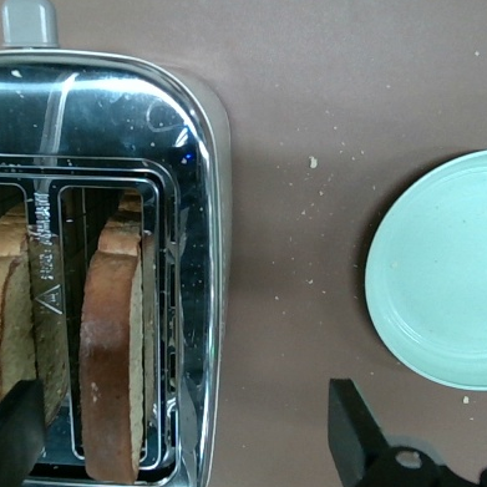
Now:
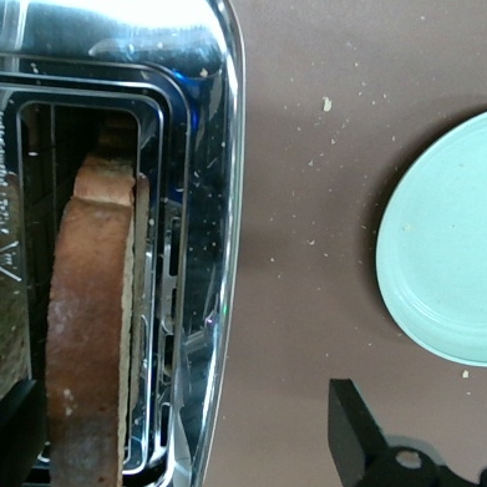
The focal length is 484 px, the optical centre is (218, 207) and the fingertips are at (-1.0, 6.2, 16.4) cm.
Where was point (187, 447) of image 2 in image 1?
[192, 446]
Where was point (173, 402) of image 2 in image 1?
[178, 407]
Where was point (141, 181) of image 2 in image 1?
[146, 237]
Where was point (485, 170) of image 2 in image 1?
[458, 210]
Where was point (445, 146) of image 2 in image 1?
[419, 191]
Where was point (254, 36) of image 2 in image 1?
[247, 111]
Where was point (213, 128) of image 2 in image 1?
[193, 198]
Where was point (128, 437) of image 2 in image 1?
[145, 438]
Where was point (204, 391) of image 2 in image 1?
[203, 397]
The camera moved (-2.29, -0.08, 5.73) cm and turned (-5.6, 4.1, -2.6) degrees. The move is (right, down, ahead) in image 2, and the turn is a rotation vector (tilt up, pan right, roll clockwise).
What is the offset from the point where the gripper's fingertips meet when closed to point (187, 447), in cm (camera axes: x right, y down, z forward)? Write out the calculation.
In image 1: (192, 446)
Lens distortion: small
Corrected for the turn = (192, 446) rotated by (5.6, -4.1, 2.6) degrees = (149, 389)
Parallax in y = 389 - 447 = -58 px
Pixels from centre = 389 - 207 = 182 px
Depth = (focal length * move down - pixels from centre * move ahead) / parallax = (484 * (-0.08) - 182 * 5.73) / (-58) = (-38.72 - 1042.86) / (-58) = -1081.58 / (-58) = 18.6 cm
Right of the camera = (x - centre x) * depth / focal length = (187 - 218) * 18.6 / 484 = -1.2 cm
Down from the camera = (y - centre y) * depth / focal length = (447 - 207) * 18.6 / 484 = 9.2 cm
From the fingertips = (right, down, depth) - fingertips = (-1.2, 9.2, 18.6) - (-1.0, 6.2, 16.4) = (-0.2, 3.0, 2.2) cm
If I closed now, would that point be between the fingertips? no
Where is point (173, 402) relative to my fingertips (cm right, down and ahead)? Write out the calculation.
In image 1: (178, 407)
Lens distortion: small
Corrected for the turn = (178, 407) rotated by (5.6, -4.1, 2.6) degrees = (137, 352)
Parallax in y = 352 - 402 = -50 px
Pixels from centre = 352 - 207 = 145 px
Depth = (focal length * move down - pixels from centre * move ahead) / parallax = (484 * (-0.08) - 145 * 5.73) / (-50) = (-38.72 - 830.85) / (-50) = -869.57 / (-50) = 17.4 cm
Right of the camera = (x - centre x) * depth / focal length = (173 - 218) * 17.4 / 484 = -1.6 cm
Down from the camera = (y - centre y) * depth / focal length = (402 - 207) * 17.4 / 484 = 7.0 cm
From the fingertips = (right, down, depth) - fingertips = (-1.6, 7.0, 17.4) - (-1.0, 6.2, 16.4) = (-0.6, 0.8, 1.0) cm
If I closed now, would that point be between the fingertips? maybe
